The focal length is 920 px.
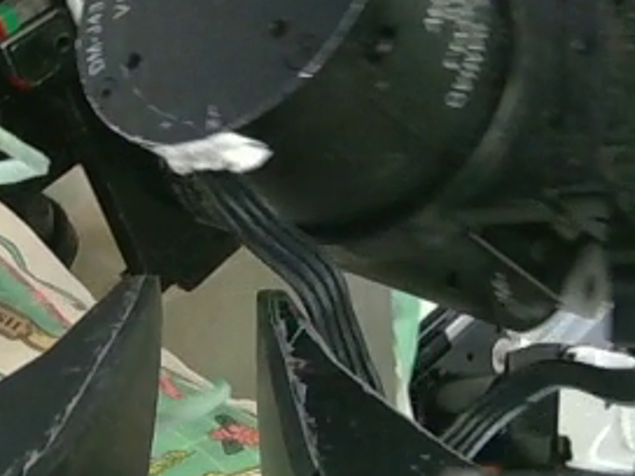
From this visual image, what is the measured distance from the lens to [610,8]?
0.506ft

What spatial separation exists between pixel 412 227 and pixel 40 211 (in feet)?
0.388

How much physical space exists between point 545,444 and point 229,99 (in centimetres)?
45.1

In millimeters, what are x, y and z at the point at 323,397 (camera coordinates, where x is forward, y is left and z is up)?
(96, 0, -16)

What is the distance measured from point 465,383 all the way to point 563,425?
10.5 cm

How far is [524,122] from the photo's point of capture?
14.6 cm

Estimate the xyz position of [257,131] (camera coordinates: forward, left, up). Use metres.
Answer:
(0.130, 0.009, 0.015)

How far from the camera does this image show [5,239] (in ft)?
0.693

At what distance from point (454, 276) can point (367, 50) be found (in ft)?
0.213

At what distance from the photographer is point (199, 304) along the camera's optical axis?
0.332 m

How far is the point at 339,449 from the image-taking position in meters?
0.083

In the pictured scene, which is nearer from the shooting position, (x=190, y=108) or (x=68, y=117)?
(x=190, y=108)

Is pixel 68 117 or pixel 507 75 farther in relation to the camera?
pixel 68 117

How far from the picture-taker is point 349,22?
0.123m

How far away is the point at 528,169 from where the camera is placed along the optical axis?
148 mm

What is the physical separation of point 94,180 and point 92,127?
16 millimetres

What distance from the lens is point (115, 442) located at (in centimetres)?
10.1

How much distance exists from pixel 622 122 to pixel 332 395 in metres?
0.078

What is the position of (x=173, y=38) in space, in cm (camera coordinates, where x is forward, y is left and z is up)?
(13.9, 2.2, 3.1)

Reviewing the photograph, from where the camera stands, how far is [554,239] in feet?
0.543
